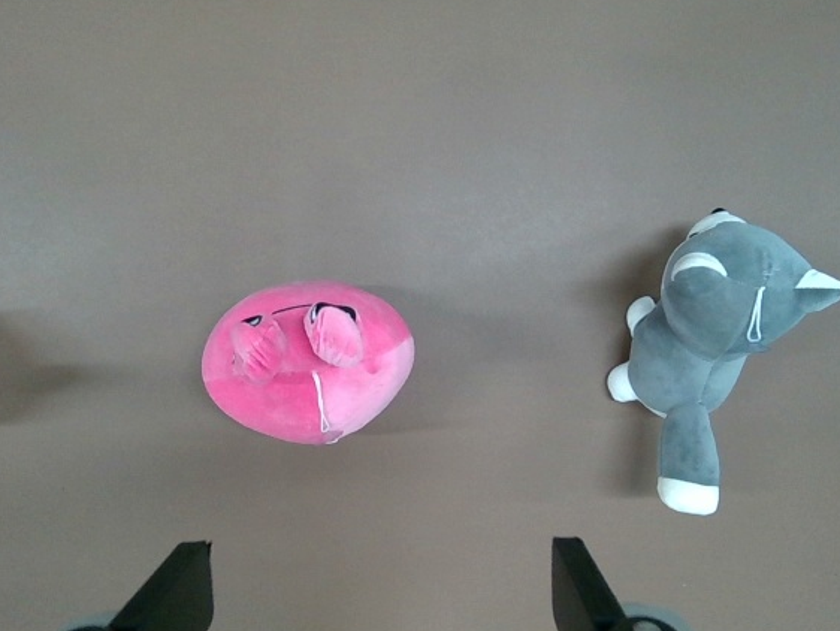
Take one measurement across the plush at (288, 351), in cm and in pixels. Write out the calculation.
True span ≈ 15.6 cm
Endpoints: (217, 323), (395, 394)
Apparent span = sqrt((395 - 217)^2 + (394 - 323)^2) = 192 px
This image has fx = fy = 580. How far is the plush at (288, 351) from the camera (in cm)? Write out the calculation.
Distance = focal length * true span / apparent span = 580 * 15.6 / 192 = 47.1 cm
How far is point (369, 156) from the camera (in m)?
0.589
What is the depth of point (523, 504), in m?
0.625
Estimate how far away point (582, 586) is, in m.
0.122
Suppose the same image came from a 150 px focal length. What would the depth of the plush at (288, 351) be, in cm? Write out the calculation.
Distance = focal length * true span / apparent span = 150 * 15.6 / 192 = 12.2 cm
